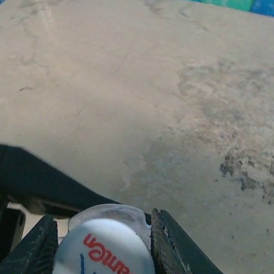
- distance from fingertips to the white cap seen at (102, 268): 16 mm.
